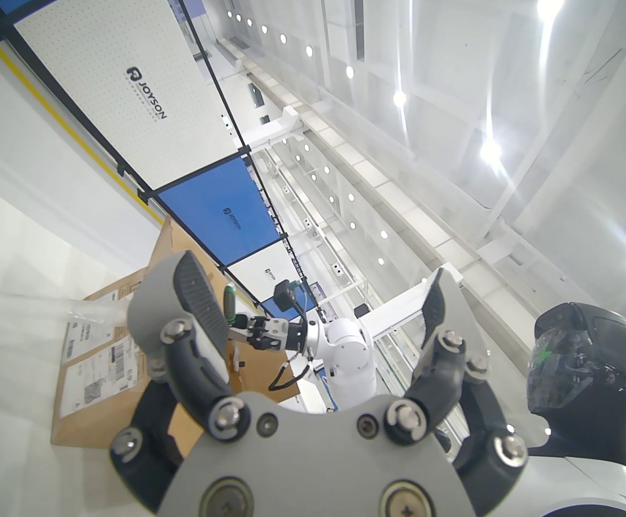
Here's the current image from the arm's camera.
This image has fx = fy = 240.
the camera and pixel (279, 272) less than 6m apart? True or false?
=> true
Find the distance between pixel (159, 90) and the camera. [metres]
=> 1.80m
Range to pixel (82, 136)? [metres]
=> 1.79m
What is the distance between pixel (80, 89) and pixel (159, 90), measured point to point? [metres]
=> 0.53m
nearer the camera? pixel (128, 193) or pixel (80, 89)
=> pixel (80, 89)
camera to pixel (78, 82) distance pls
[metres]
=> 1.56m
